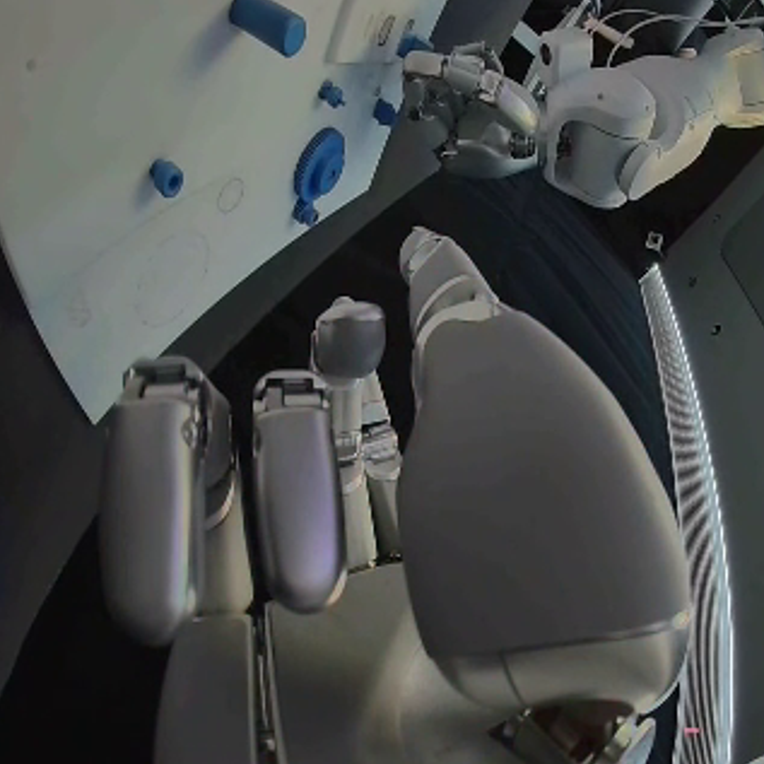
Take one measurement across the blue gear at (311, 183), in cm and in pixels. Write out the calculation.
Actual span: about 8.0 cm
Endpoints: (294, 218), (338, 130)
Span in the image = sqrt((338 - 294)^2 + (218 - 130)^2) = 98 px
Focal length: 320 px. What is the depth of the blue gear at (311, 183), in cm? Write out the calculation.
Depth = focal length * actual span / span in the image = 320 * 8.0 / 98 = 26.1 cm
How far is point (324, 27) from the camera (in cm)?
16.7
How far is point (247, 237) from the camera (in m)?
0.24
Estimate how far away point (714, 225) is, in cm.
221.7
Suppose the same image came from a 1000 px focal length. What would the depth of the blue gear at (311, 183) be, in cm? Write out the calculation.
Depth = focal length * actual span / span in the image = 1000 * 8.0 / 98 = 81.6 cm
